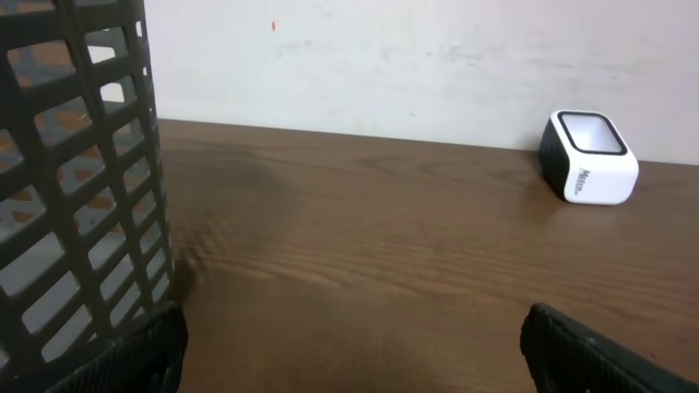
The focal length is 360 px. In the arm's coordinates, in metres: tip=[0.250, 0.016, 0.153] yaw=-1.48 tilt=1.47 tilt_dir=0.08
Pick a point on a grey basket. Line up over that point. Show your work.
Grey basket: at (85, 254)
Going straight down, the gripper lands: below the picture
Gap right in the picture: about -0.118 m
Gap up in the picture: about 0.059 m
Picture right, in the arm's axes = (cos(yaw), sin(yaw)) = (cos(-1.48), sin(-1.48)) = (0.091, -0.996)
Picture up, in the arm's axes = (-sin(yaw), cos(yaw)) = (0.996, 0.091)
Move = gap right * picture right + gap up * picture up = -0.118 * (0.091, -0.996) + 0.059 * (0.996, 0.091) = (0.048, 0.123) m
Target = tip + move = (0.250, 0.016) + (0.048, 0.123) = (0.298, 0.139) m
Distance to move = sqrt(0.048^2 + 0.123^2) = 0.132 m
Lined up before moving (within 0.02 m)? 0.132 >= 0.02, so no
